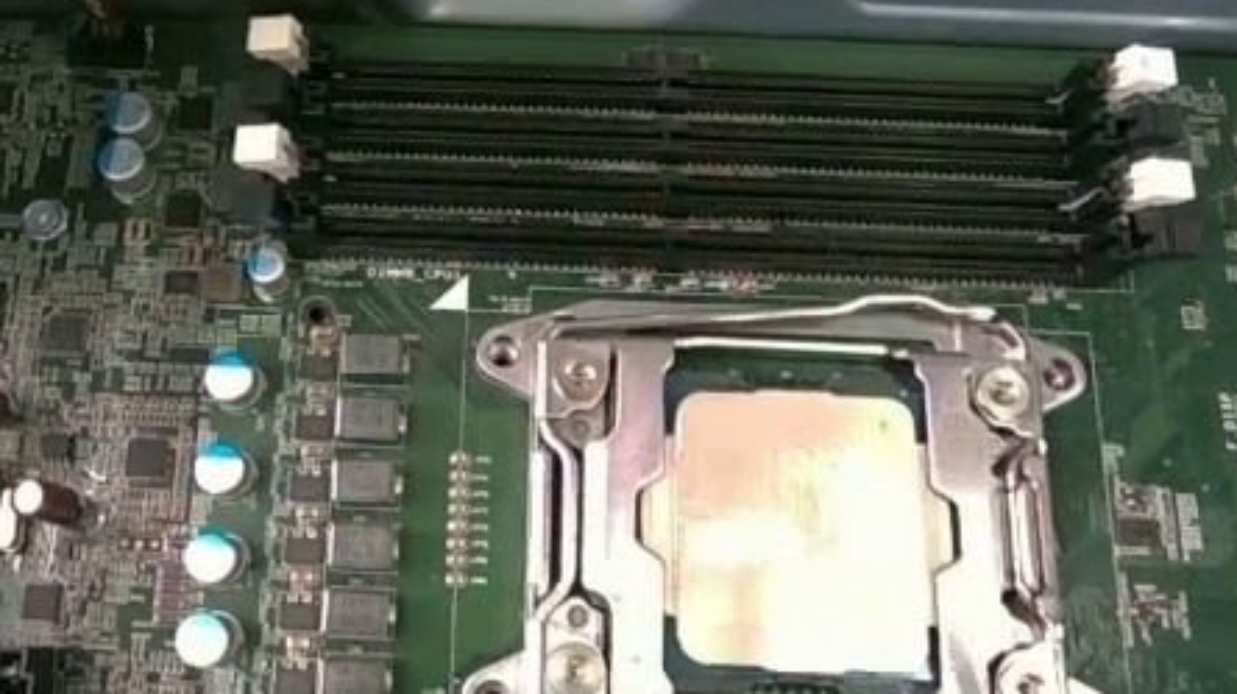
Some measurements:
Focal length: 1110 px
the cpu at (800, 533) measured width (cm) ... 4.4
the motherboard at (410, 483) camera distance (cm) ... 18.2
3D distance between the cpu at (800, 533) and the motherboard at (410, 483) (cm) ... 6.2
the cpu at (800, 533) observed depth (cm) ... 17.2
